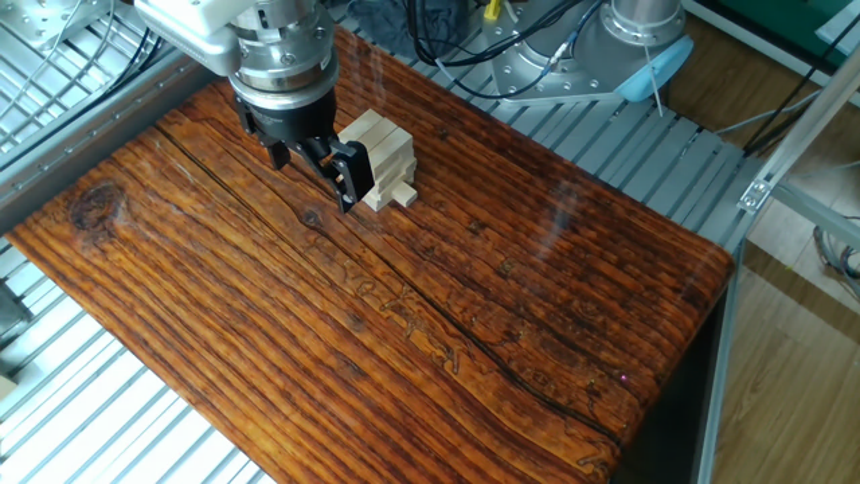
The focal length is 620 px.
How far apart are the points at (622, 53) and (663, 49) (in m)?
0.052
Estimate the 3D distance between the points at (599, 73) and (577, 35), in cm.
6.4
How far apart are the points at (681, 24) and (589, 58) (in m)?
0.132
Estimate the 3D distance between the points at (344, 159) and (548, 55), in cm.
56.6
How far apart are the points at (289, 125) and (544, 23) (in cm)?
56.6
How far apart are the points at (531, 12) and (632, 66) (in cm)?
19.0
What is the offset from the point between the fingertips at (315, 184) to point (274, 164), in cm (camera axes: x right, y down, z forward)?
-4.2, -2.1, -0.1
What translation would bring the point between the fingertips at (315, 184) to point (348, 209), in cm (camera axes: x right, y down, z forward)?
3.9, 2.7, -3.0
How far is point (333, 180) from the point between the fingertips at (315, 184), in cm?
7.4
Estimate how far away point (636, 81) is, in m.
0.864
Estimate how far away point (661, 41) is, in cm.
82.2
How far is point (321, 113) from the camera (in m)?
0.524
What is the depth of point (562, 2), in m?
0.899
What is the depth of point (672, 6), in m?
0.778
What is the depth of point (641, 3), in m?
0.778
